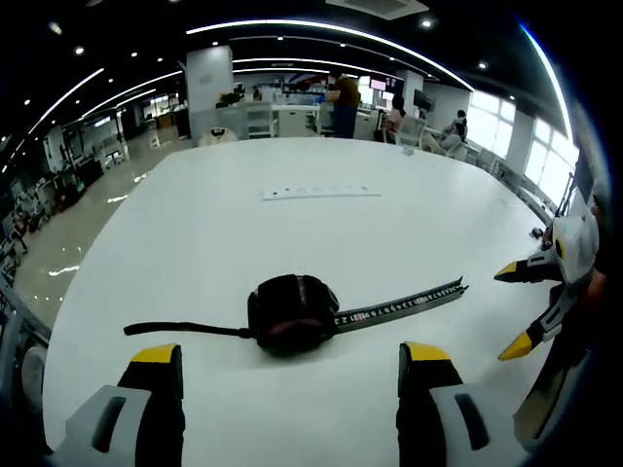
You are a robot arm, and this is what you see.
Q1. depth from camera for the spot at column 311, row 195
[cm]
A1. 46.1 centimetres

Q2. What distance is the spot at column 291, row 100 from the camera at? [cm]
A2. 426.9 centimetres

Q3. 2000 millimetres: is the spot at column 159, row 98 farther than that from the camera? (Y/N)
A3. Y

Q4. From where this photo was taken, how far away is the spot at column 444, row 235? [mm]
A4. 377 millimetres

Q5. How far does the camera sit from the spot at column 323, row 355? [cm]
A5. 20.5 centimetres

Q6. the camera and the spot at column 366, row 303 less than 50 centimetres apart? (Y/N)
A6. Y

